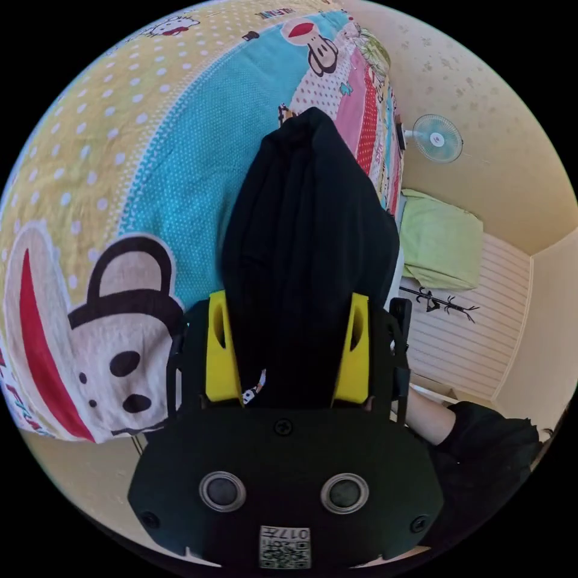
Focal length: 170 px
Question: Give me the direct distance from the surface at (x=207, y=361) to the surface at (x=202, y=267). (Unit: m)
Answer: Approximately 0.06 m.

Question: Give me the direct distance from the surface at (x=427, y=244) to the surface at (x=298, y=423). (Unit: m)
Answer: Approximately 1.71 m.

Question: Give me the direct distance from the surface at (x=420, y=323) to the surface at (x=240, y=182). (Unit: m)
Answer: Approximately 1.96 m.

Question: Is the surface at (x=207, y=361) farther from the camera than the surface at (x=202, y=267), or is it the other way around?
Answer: The surface at (x=202, y=267).

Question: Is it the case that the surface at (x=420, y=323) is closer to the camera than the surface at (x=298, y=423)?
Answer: No.

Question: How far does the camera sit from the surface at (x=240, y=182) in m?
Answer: Approximately 0.10 m.

